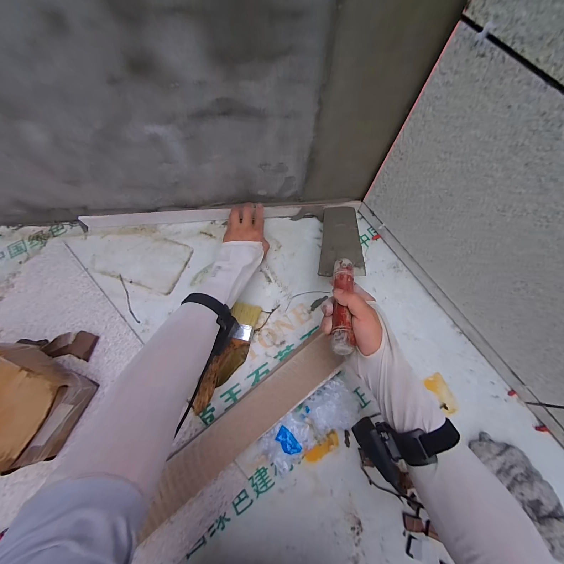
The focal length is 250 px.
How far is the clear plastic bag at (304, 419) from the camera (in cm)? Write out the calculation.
Edges: (267, 456), (353, 394)
Physical size ≈ 17.7 cm
Apparent size = √((353 − 267)² + (456 − 394)²) = 106 px
Distance = focal length × physical size / apparent size = 250 × 17.7 / 106 = 41.7 cm
